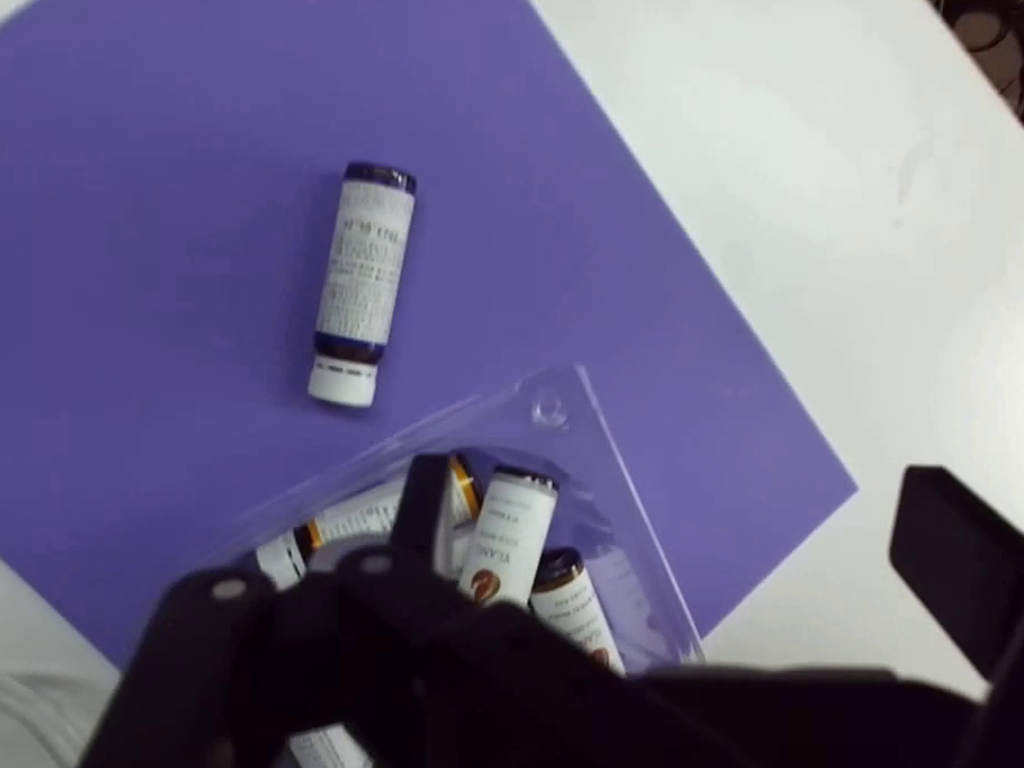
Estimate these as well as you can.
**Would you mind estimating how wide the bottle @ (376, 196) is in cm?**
Roughly 2.3 cm

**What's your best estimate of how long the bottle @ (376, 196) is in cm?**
Roughly 7.8 cm

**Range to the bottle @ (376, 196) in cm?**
Roughly 26.7 cm

